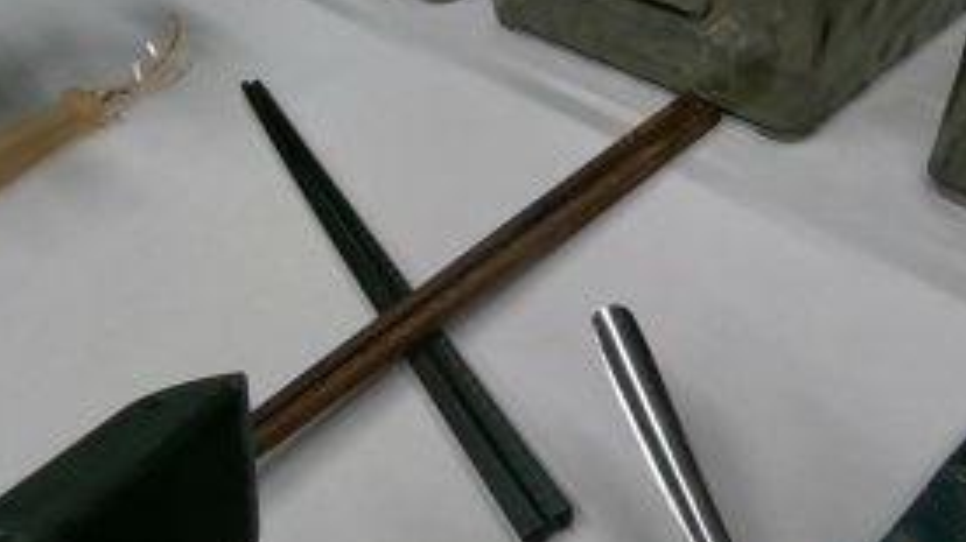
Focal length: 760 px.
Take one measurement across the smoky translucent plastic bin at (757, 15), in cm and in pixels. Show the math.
Physical span ≈ 15.1 cm
Edge pixels: (519, 29), (939, 29)
Span in the image = 939 − 519 = 420 px
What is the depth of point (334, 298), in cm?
22.2
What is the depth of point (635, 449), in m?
0.173
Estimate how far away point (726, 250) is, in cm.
20.9
